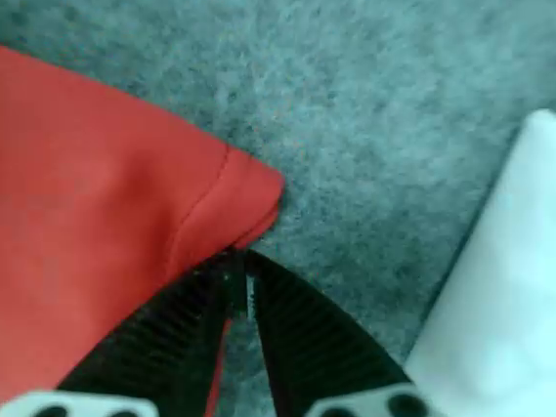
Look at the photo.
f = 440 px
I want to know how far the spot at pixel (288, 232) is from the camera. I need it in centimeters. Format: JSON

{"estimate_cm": 12.2}

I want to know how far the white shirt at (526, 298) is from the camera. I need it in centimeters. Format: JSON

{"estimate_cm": 10.4}

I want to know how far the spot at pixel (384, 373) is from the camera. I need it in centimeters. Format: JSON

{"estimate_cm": 8.7}

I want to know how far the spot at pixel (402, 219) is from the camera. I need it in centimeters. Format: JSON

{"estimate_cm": 12.1}

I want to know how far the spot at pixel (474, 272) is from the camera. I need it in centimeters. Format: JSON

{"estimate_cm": 11.1}

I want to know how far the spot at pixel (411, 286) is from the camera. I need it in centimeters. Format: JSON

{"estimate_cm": 12.9}

